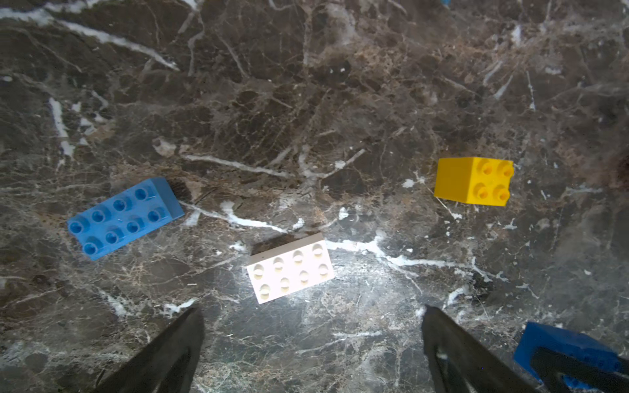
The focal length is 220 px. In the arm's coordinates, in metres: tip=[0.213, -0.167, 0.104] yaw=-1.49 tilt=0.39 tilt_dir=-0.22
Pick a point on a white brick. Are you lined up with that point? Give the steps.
White brick: pixel (290, 266)
Spot straight below the gripper: (300, 255)
Error right in the picture ≈ -0.009 m
Error up in the picture ≈ -0.008 m
Picture right, in the arm's axes = (cos(yaw), sin(yaw)) = (cos(-1.49), sin(-1.49)) = (0.081, -0.997)
Picture up, in the arm's axes = (-sin(yaw), cos(yaw)) = (0.997, 0.081)
Move = error right * picture right + error up * picture up = -0.009 * (0.081, -0.997) + (-0.008) * (0.997, 0.081) = (-0.009, 0.008) m
Goal = tip + move = (0.213, -0.167) + (-0.009, 0.008) = (0.204, -0.159) m
Length of the move = sqrt((-0.009)^2 + 0.008^2) = 0.012 m
Lined up (within 0.02 m)? 0.012 < 0.02, so yes
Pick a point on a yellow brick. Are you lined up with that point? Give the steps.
Yellow brick: pixel (474, 180)
Spot straight below the gripper: (300, 255)
Error right in the picture ≈ 0.124 m
Error up in the picture ≈ 0.054 m
Picture right, in the arm's axes = (cos(yaw), sin(yaw)) = (cos(-1.49), sin(-1.49)) = (0.081, -0.997)
Picture up, in the arm's axes = (-sin(yaw), cos(yaw)) = (0.997, 0.081)
Move = error right * picture right + error up * picture up = 0.124 * (0.081, -0.997) + 0.054 * (0.997, 0.081) = (0.064, -0.119) m
Goal = tip + move = (0.213, -0.167) + (0.064, -0.119) = (0.277, -0.286) m
Length of the move = sqrt(0.064^2 + (-0.119)^2) = 0.135 m
Lined up (within 0.02 m)? 0.135 >= 0.02, so no
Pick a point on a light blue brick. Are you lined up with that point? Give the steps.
Light blue brick: pixel (124, 217)
Spot straight below the gripper: (300, 255)
Error right in the picture ≈ -0.125 m
Error up in the picture ≈ 0.031 m
Picture right, in the arm's axes = (cos(yaw), sin(yaw)) = (cos(-1.49), sin(-1.49)) = (0.081, -0.997)
Picture up, in the arm's axes = (-sin(yaw), cos(yaw)) = (0.997, 0.081)
Move = error right * picture right + error up * picture up = -0.125 * (0.081, -0.997) + 0.031 * (0.997, 0.081) = (0.021, 0.127) m
Goal = tip + move = (0.213, -0.167) + (0.021, 0.127) = (0.234, -0.040) m
Length of the move = sqrt(0.021^2 + 0.127^2) = 0.129 m
Lined up (within 0.02 m)? 0.129 >= 0.02, so no
